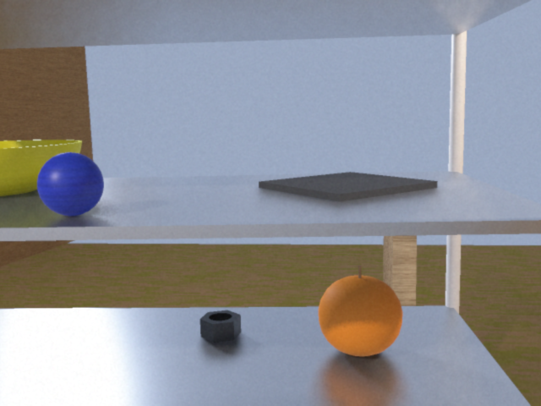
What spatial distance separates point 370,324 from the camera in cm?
44.5

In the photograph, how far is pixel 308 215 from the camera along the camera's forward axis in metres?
0.351

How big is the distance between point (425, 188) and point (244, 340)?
0.204 m

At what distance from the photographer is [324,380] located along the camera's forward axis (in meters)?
0.434

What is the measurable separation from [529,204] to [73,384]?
1.134ft

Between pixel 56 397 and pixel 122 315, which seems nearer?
pixel 56 397

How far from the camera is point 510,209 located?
1.161 feet

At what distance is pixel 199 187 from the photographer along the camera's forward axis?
1.619 ft

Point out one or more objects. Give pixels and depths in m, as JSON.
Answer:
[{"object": "nut", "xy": [220, 326], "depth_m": 0.509}, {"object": "ball", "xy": [70, 183], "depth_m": 0.348}, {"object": "tile", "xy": [347, 185], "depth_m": 0.440}]

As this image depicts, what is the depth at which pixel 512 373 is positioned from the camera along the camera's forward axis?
2.487 meters

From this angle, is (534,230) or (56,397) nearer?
(534,230)

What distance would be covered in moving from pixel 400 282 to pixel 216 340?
1.296m

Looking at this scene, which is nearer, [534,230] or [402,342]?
[534,230]

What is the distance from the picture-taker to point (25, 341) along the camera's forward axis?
52.3 cm

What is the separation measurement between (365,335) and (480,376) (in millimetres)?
89

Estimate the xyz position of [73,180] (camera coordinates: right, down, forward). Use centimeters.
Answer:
(-11.7, -1.3, 34.8)

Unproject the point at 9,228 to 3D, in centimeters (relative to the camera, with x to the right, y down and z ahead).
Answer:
(-14.9, 1.5, 33.4)

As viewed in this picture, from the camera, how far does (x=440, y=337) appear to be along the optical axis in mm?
508
